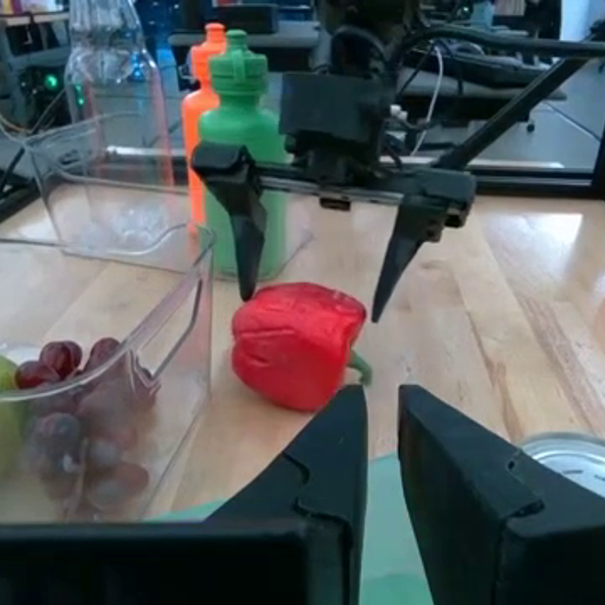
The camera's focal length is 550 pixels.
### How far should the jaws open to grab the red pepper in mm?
Around 70mm.

